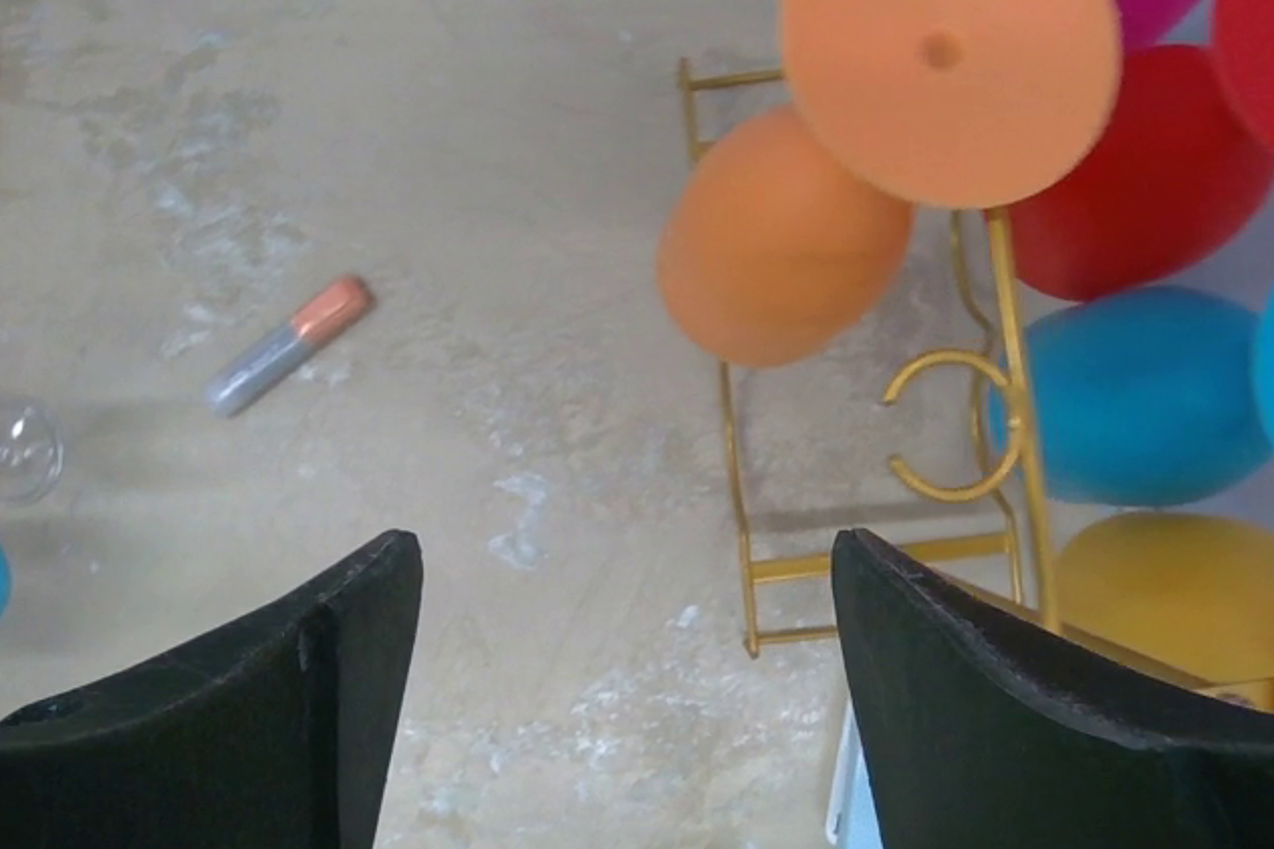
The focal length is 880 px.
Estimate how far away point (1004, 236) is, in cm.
19.6
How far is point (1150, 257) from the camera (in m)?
0.302
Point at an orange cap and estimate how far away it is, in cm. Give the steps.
Pixel: (343, 299)
Opposite edges: (298, 338), (363, 286)
Span in the image = sqrt((363 - 298)^2 + (338 - 286)^2) = 83 px
Physical span ≈ 5.0 cm
Distance = focal length * physical span / span in the image = 880 * 5.0 / 83 = 53.0 cm
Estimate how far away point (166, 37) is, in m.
0.539
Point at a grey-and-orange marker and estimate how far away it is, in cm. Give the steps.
Pixel: (283, 349)
Opposite edges: (210, 407), (364, 286)
Span in the image = sqrt((364 - 210)^2 + (407 - 286)^2) = 196 px
Physical span ≈ 12.1 cm
Distance = focal length * physical span / span in the image = 880 * 12.1 / 196 = 54.3 cm
